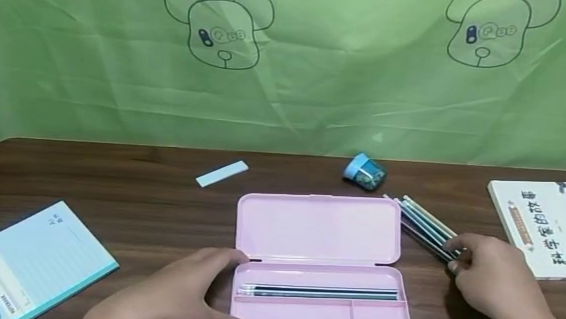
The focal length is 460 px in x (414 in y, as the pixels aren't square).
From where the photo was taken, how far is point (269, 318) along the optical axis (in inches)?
19.74

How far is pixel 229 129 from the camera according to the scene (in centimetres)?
66.9

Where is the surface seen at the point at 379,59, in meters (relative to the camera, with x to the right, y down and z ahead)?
(0.118, -0.135, 0.582)

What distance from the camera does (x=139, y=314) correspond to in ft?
1.289

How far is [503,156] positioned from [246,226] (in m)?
0.408

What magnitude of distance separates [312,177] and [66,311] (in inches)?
14.67

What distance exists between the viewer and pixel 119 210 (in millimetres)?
615

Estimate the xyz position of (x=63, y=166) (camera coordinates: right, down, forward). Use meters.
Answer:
(-0.323, 0.012, 0.679)

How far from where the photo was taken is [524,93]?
2.020 feet

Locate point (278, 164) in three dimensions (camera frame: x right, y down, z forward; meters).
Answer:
(-0.007, 0.009, 0.701)

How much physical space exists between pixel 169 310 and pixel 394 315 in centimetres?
25.5

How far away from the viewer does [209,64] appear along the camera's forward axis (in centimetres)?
58.6

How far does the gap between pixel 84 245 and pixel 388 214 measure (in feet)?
1.248

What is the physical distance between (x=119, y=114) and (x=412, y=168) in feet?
1.442

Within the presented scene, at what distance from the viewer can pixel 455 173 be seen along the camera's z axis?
0.698 meters

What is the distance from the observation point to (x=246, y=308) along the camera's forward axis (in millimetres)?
512

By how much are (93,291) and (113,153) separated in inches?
10.03

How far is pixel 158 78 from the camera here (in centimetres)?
60.9
